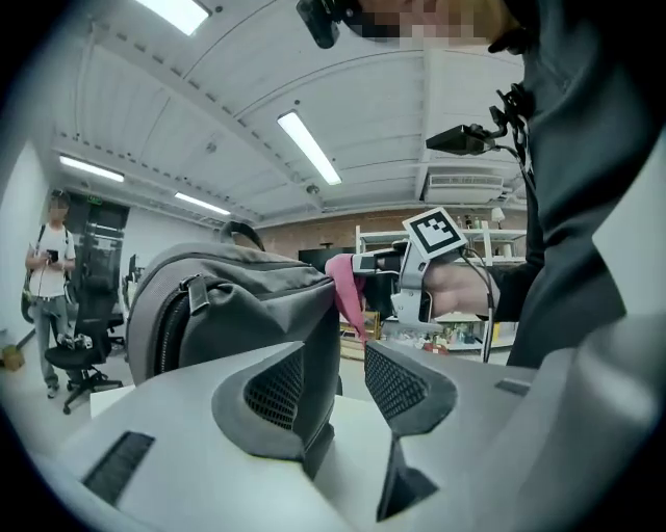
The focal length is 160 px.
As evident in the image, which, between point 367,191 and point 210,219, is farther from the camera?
point 210,219

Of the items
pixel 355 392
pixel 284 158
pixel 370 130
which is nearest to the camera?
pixel 355 392

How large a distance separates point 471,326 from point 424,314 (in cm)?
303.1

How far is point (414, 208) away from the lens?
289.4cm

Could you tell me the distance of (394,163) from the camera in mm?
2134

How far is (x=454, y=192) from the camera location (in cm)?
223.0

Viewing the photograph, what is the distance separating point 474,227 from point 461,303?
2.855 metres

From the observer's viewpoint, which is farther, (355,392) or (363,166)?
(363,166)

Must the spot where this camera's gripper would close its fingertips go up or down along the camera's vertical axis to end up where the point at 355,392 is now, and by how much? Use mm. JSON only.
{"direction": "down", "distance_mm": 1247}

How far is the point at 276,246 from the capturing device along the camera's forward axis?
396.6cm

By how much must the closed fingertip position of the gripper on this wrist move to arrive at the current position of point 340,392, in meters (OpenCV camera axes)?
(0.028, 0.767, 0.752)

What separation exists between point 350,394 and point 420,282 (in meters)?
1.716

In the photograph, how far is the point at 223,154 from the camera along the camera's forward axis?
1.808m

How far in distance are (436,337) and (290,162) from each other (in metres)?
3.631

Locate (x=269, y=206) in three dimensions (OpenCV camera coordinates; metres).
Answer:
(-1.679, -1.518, 3.711)

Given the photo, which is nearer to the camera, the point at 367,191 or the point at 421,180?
the point at 421,180

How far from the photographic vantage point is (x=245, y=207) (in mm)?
3661

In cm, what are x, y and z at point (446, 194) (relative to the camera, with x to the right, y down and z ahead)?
(199.1, -127.0, 234.0)

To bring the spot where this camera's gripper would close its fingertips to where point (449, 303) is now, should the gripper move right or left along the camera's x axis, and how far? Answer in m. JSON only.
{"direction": "right", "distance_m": 0.135}

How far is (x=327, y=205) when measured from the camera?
11.789 feet

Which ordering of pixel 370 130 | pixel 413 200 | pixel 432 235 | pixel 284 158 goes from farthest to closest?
pixel 413 200, pixel 284 158, pixel 370 130, pixel 432 235

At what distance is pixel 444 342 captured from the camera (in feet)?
6.677

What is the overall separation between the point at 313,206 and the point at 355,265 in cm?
374.7

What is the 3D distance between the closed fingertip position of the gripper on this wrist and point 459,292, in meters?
0.158

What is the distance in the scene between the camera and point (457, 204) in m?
2.559

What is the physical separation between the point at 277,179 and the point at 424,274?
10.378 ft

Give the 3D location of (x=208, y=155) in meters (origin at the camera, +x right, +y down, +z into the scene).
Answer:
(-1.946, -1.707, 1.747)
